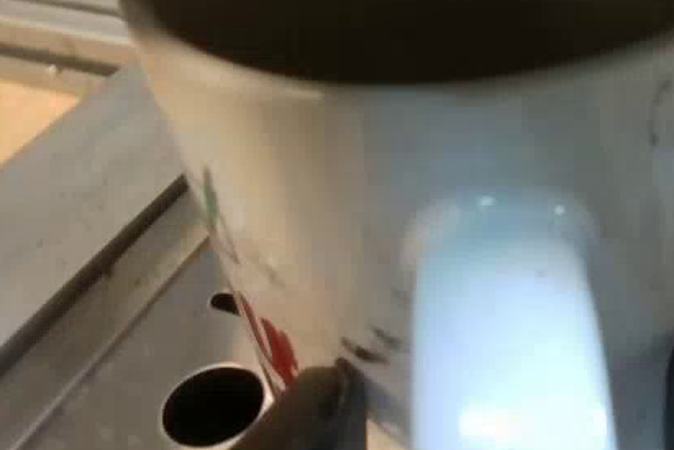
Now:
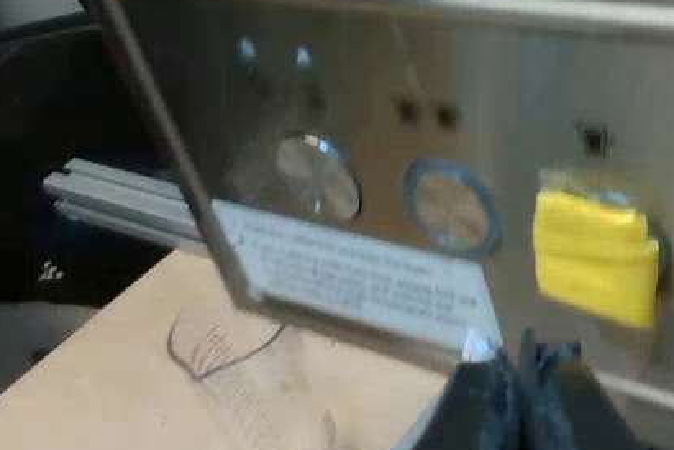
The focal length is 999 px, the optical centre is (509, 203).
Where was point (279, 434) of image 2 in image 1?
out of view
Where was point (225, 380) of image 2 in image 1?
out of view
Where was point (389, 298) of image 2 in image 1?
out of view
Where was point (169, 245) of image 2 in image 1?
out of view
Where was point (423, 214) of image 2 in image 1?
out of view
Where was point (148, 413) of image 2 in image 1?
out of view
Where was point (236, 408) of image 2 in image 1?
out of view
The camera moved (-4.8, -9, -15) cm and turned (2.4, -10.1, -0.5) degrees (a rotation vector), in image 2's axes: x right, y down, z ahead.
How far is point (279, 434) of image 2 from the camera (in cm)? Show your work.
In image 1: out of view, so can't triangulate
Depth by eye ≈ 42.7 cm
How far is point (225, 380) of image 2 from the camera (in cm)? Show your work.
In image 1: out of view, so can't triangulate
Depth by eye ≈ 40.3 cm
